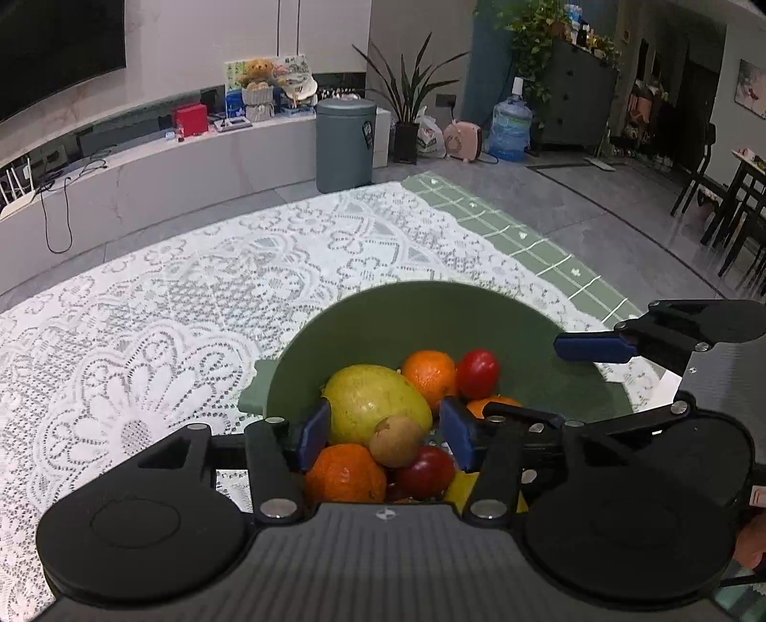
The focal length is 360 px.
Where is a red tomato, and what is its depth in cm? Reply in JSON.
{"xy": [478, 372], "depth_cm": 22.3}
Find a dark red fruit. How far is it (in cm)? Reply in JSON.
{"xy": [425, 472], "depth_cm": 17.6}
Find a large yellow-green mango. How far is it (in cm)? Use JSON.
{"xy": [378, 402], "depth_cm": 19.7}
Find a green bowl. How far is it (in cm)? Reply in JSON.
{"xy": [478, 311], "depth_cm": 25.0}
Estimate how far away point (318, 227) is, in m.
0.450
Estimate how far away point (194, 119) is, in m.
1.170
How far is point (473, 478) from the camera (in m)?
0.171
